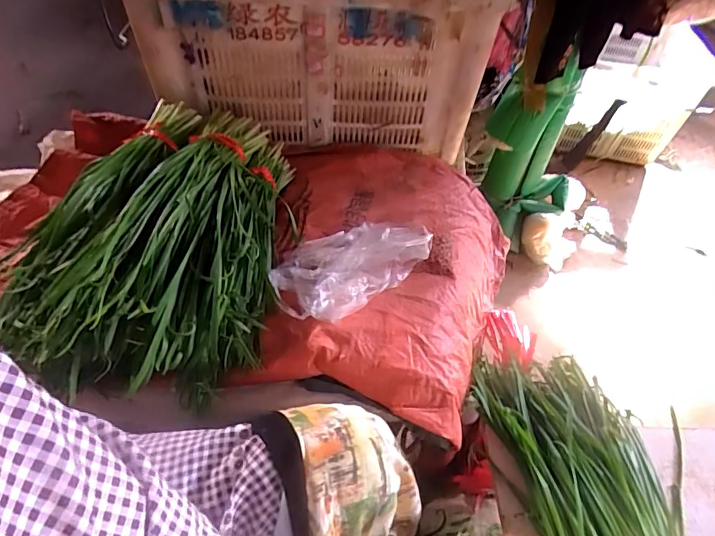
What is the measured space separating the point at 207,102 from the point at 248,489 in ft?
2.068

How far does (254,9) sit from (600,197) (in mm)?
1510

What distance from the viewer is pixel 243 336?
1.864ft

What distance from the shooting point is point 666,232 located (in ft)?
5.243

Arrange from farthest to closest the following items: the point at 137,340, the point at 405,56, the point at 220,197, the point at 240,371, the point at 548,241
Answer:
the point at 548,241, the point at 405,56, the point at 220,197, the point at 240,371, the point at 137,340

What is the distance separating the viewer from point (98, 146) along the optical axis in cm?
82.1

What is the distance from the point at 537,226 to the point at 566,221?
15.1 centimetres

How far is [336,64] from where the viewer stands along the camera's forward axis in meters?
0.770

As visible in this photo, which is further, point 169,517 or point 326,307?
point 326,307

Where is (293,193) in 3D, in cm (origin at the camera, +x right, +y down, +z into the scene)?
(-11.9, -13.8, 82.9)

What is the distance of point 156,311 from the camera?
51.2cm

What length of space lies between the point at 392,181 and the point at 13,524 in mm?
743

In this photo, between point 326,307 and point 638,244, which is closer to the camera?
point 326,307

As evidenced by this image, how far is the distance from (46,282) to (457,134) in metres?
0.769

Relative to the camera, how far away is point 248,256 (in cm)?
58.6

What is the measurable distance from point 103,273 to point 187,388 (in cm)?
16.8

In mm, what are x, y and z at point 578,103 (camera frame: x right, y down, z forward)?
(824, -615, 1699)

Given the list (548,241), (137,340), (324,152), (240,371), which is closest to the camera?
(137,340)

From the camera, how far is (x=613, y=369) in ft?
3.960

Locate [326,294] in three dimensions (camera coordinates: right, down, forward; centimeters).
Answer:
(-4.3, 3.6, 60.7)

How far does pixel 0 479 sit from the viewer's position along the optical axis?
0.635ft

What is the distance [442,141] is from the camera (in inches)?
37.21
